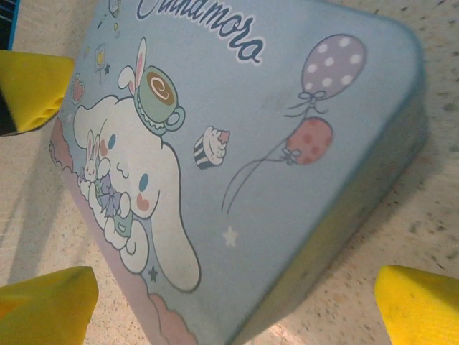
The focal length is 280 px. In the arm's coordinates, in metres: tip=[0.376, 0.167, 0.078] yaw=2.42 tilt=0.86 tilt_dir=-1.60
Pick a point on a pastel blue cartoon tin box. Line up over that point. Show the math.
Pastel blue cartoon tin box: pixel (232, 134)
Where the gripper would land: (234, 279)
Error right in the picture ≈ 0.006 m
Error up in the picture ≈ 0.046 m
Picture right, in the arm's axes = (cos(yaw), sin(yaw)) = (cos(2.42), sin(2.42)) = (-0.751, 0.661)
Picture up, in the arm's axes = (-sin(yaw), cos(yaw)) = (-0.661, -0.751)
Move = error right * picture right + error up * picture up = 0.006 * (-0.751, 0.661) + 0.046 * (-0.661, -0.751) = (-0.035, -0.031) m
Goal = tip + move = (0.376, 0.167) + (-0.035, -0.031) = (0.341, 0.136) m
Length of the move = sqrt((-0.035)^2 + (-0.031)^2) = 0.047 m
Lined up already (within 0.02 m)? 0.047 >= 0.02, so no
